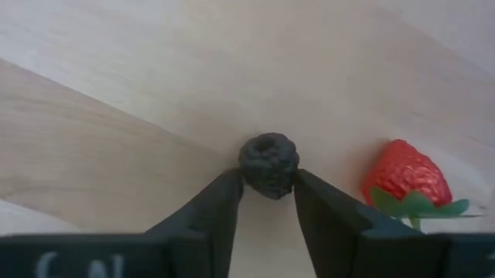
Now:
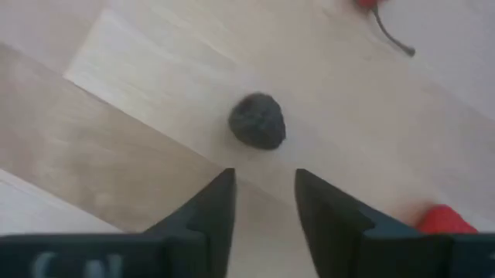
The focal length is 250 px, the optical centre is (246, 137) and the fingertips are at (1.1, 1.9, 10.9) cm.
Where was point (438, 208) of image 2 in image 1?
[392, 144]
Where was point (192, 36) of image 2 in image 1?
out of view
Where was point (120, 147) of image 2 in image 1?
out of view
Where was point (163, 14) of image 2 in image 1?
out of view
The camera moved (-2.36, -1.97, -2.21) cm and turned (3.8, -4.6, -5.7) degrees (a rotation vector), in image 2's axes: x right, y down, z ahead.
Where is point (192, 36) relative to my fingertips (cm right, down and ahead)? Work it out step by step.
Same point in image 1: out of view, so can't triangulate
Depth by eye: about 11.5 cm
Right of the camera = (x - centre x) * depth / focal length = (192 - 246) * 11.5 / 250 = -2.5 cm
Down from the camera = (y - centre y) * depth / focal length = (36 - 137) * 11.5 / 250 = -4.6 cm
From the fingertips = (right, down, depth) - fingertips = (-2.5, -4.6, 11.5) - (1.1, 1.9, 10.9) = (-3.6, -6.5, 0.6) cm
Between the fingers? no
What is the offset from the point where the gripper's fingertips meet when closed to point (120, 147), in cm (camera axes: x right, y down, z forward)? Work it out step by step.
Same point in image 1: out of view, so can't triangulate
Depth by eye: about 11.2 cm
Right of the camera = (x - centre x) * depth / focal length = (120 - 246) * 11.2 / 250 = -5.6 cm
Down from the camera = (y - centre y) * depth / focal length = (147 - 137) * 11.2 / 250 = 0.4 cm
From the fingertips = (right, down, depth) - fingertips = (-5.6, 0.4, 11.2) - (1.1, 1.9, 10.9) = (-6.7, -1.5, 0.3) cm
Between the fingers? no
